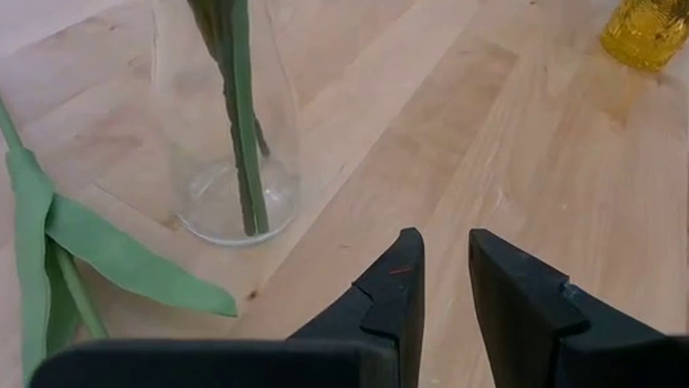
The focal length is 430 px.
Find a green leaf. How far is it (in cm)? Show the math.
Pixel: (148, 275)
Edge pixels: (126, 288), (149, 250)
Size in the image = √((149 − 126)² + (288 − 250)²) = 44 px
True size ≈ 1.5 cm
Distance = focal length × true size ÷ size in the image = 430 × 1.5 ÷ 44 = 14.7 cm
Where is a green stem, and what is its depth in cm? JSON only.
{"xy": [88, 311], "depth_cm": 14.7}
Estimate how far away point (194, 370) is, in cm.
3.5
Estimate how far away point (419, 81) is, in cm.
28.3
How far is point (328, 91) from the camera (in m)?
0.258
